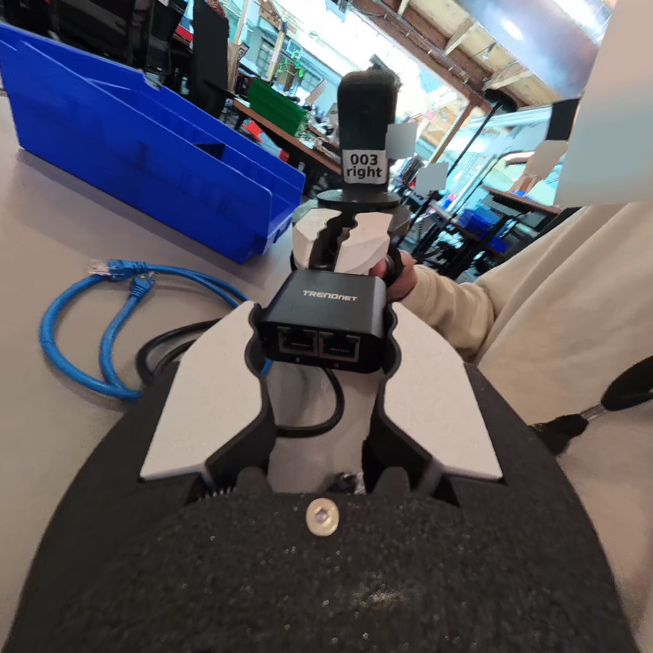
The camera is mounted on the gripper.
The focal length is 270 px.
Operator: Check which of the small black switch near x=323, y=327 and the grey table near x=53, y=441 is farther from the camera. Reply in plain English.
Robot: Of the pair the small black switch near x=323, y=327 and the grey table near x=53, y=441, the one farther out is the grey table.
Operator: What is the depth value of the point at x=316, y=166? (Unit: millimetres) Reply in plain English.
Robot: In this image, the depth of the point at x=316, y=166 is roughly 1588 millimetres.
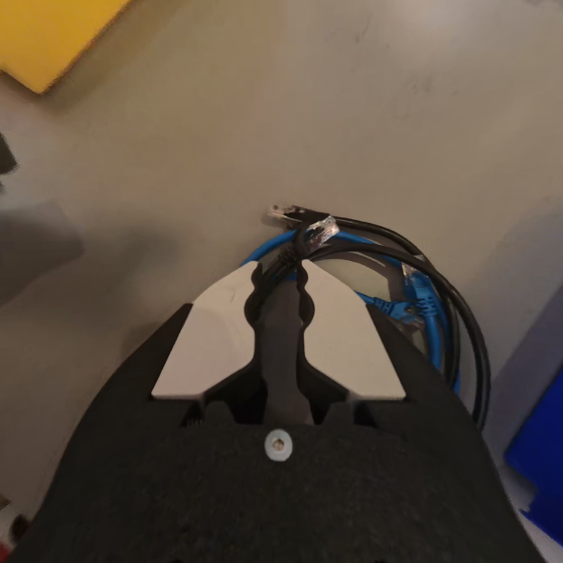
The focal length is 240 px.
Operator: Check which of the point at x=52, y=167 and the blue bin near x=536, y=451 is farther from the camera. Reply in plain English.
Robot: Of the pair the point at x=52, y=167 and the blue bin near x=536, y=451, the one farther out is the point at x=52, y=167.
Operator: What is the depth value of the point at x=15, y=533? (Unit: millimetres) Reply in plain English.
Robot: In this image, the depth of the point at x=15, y=533 is roughly 157 millimetres.
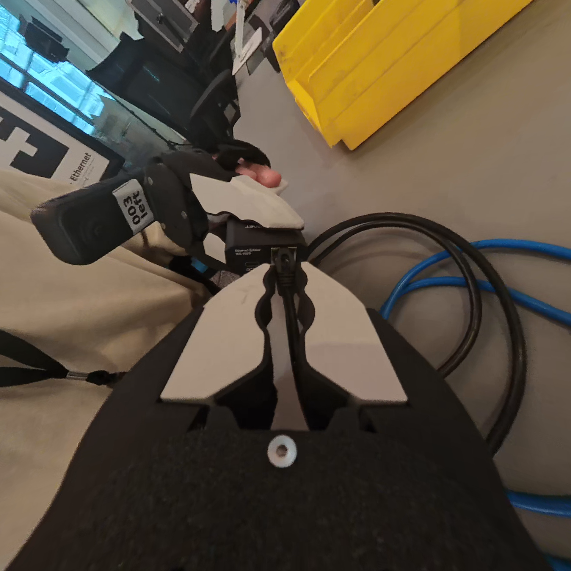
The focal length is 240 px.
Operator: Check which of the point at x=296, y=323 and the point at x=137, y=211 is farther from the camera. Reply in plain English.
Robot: Of the pair the point at x=296, y=323 and the point at x=137, y=211, the one farther out is the point at x=137, y=211.
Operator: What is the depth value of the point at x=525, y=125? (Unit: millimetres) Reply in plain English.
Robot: In this image, the depth of the point at x=525, y=125 is roughly 189 millimetres.
